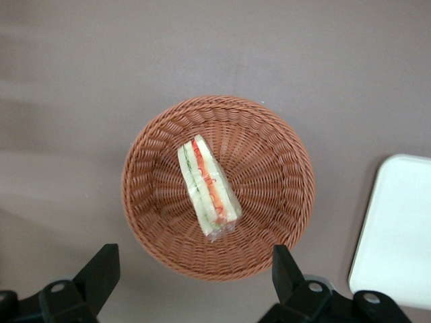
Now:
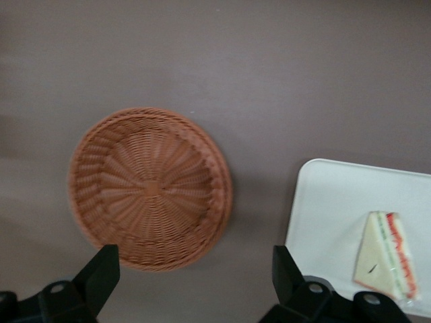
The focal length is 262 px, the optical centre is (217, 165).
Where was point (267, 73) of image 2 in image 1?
[350, 59]
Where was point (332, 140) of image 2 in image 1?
[415, 135]
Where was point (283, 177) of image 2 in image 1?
[360, 175]
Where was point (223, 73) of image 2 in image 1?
[301, 58]
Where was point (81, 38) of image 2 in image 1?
[133, 12]
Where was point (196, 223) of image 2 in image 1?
[263, 226]
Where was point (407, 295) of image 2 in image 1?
out of view
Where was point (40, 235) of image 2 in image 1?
[79, 241]
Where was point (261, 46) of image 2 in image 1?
[345, 27]
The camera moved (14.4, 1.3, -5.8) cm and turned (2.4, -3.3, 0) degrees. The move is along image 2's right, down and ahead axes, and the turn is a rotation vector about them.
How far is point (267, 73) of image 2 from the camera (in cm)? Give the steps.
Same point in image 1: (350, 59)
Lens distortion: small
With the camera's turn undone = (350, 59) rotated by (-2.4, 3.3, 0) degrees = (367, 68)
Shift in x = 367 - 267 = 100 px
Pixels from centre = 367 - 217 = 150 px
Depth = (focal length * move right - pixels from centre * move ahead) / shift = (262 * 14.4 - 150 * (-5.8)) / 100 = (3772.8 - (-870)) / 100 = 4642.8 / 100 = 46.4 cm
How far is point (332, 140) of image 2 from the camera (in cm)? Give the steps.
Same point in image 1: (415, 135)
Lens distortion: small
With the camera's turn undone = (415, 135) rotated by (-2.4, 3.3, 0) degrees = (439, 145)
Shift in x = 439 - 332 = 107 px
Pixels from centre = 439 - 217 = 222 px
Depth = (focal length * move right - pixels from centre * move ahead) / shift = (262 * 14.4 - 222 * (-5.8)) / 107 = (3772.8 - (-1287.6)) / 107 = 5060.4 / 107 = 47.3 cm
